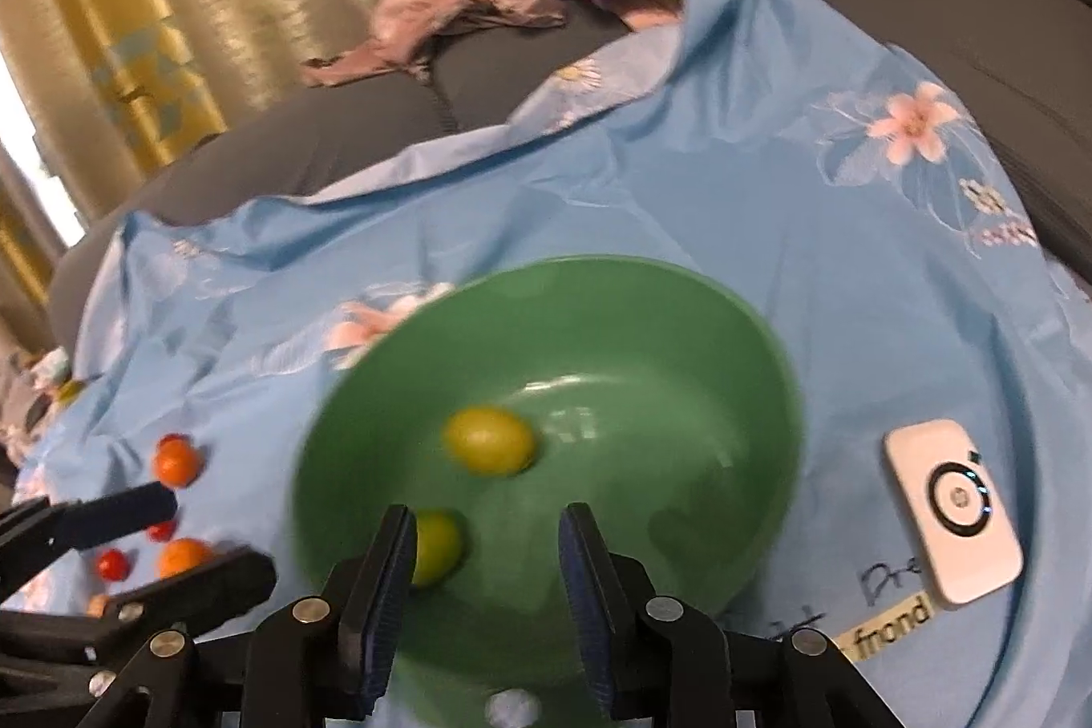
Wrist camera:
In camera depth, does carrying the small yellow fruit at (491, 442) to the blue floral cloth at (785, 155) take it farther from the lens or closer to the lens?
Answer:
farther
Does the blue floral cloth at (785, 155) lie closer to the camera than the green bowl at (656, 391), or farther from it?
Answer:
farther
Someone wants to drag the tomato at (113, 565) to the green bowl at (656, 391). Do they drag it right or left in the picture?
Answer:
right
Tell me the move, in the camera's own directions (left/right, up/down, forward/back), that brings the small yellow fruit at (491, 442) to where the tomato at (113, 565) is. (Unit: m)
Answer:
left 0.299 m, down 0.113 m and forward 0.045 m
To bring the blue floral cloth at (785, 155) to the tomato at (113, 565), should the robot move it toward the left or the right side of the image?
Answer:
left
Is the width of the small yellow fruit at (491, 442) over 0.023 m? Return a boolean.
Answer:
true
